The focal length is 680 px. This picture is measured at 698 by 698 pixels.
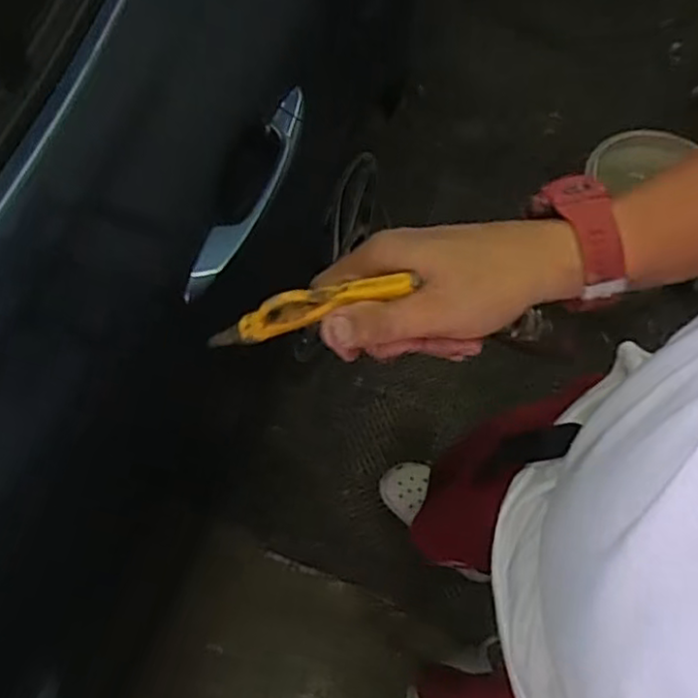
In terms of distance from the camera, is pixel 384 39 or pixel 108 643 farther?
pixel 384 39

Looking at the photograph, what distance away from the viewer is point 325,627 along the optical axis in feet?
4.27

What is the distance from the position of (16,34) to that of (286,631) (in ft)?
3.51

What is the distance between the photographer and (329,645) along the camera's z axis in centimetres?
128.8

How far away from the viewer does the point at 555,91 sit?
1829 millimetres

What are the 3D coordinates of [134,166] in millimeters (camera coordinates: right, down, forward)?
(-452, -384, 1428)

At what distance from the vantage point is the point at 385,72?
1775 mm

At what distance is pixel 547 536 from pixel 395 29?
1659 mm

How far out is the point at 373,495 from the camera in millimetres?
1402

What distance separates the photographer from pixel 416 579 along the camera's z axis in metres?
1.35

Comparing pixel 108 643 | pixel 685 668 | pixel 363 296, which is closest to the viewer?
pixel 685 668

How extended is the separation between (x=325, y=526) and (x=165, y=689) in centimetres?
41.2

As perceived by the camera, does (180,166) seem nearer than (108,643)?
No

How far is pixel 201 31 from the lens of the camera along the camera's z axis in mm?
1687

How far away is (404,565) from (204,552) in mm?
398

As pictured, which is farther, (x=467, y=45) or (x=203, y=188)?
(x=467, y=45)

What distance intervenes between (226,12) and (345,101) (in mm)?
366

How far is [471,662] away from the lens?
129.2cm

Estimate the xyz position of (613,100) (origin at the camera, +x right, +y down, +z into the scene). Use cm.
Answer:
(70.8, -66.7, 184.3)

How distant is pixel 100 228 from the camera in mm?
1382

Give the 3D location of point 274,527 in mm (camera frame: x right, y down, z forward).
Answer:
(-150, 360, 1366)

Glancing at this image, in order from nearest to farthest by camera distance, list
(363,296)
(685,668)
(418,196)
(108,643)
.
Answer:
(685,668) < (363,296) < (108,643) < (418,196)

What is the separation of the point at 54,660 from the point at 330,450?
632 mm
